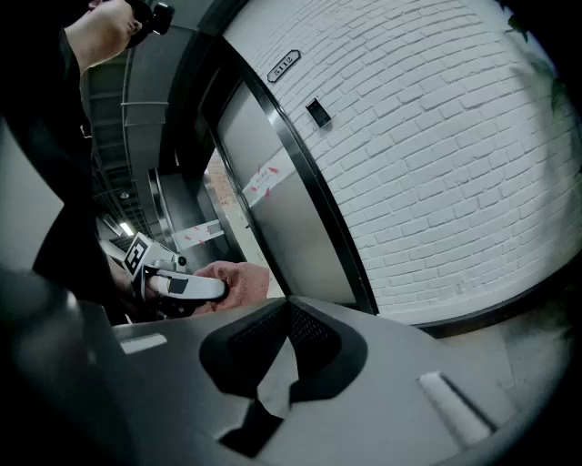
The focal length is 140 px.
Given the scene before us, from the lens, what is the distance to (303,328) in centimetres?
7.8

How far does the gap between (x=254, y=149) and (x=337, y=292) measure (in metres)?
1.410

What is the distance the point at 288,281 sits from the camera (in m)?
1.367

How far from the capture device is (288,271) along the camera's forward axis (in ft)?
4.306

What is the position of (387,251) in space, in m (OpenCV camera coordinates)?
(0.465, 0.100, 0.576)

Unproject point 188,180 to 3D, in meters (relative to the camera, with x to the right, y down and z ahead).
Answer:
(-1.620, -0.794, 1.813)

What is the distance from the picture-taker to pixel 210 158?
2.022 meters

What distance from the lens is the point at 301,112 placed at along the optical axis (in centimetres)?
59.5

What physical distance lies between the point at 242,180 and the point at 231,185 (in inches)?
4.92

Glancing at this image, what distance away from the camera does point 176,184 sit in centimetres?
166.3

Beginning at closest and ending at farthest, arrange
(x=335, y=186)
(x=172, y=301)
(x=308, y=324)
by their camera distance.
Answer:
(x=308, y=324), (x=172, y=301), (x=335, y=186)

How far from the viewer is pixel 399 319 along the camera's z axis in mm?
603

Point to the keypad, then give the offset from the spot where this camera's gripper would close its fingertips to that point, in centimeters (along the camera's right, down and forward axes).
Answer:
(317, 113), offset (13.5, -61.2, 42.4)

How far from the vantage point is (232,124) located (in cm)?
117.3

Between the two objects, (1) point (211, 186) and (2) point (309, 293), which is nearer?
(2) point (309, 293)

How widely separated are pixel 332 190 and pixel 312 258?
587 millimetres

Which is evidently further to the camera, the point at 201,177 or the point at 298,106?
the point at 201,177

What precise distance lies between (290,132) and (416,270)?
0.940 metres
